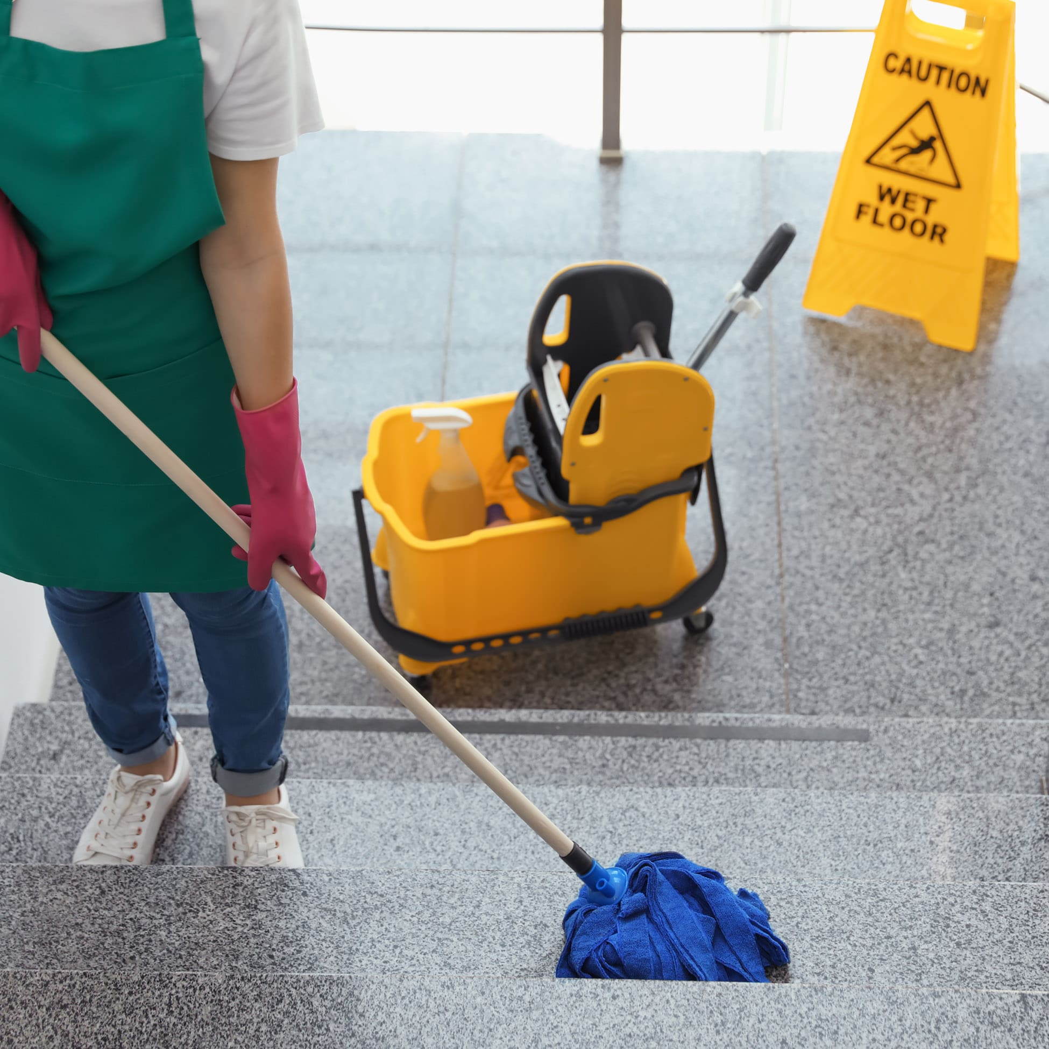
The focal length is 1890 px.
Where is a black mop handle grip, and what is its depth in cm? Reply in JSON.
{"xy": [769, 257], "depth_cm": 298.3}
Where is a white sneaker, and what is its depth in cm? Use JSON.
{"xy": [131, 815], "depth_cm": 267.7}
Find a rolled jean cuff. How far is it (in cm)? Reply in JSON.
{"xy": [249, 778], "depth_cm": 261.4}
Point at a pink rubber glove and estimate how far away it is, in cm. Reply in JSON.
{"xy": [276, 493], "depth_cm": 230.6}
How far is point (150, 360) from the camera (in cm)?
224.6
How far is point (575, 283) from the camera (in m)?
3.123
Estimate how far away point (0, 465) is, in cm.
235.0
